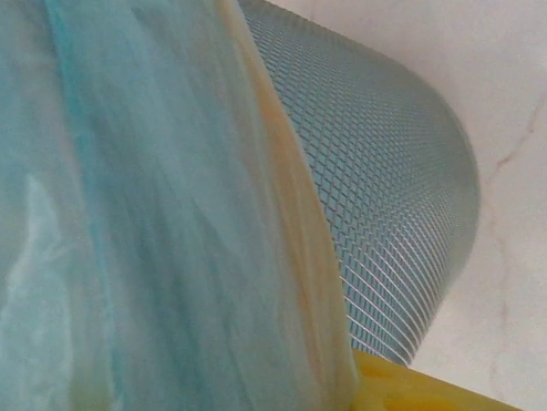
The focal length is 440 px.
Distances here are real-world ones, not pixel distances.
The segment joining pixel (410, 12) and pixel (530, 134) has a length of 10.9 cm.
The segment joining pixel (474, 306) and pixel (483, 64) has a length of 15.7 cm.
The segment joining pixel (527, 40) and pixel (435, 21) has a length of 5.6 cm.
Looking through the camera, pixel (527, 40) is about 25.0 cm away.
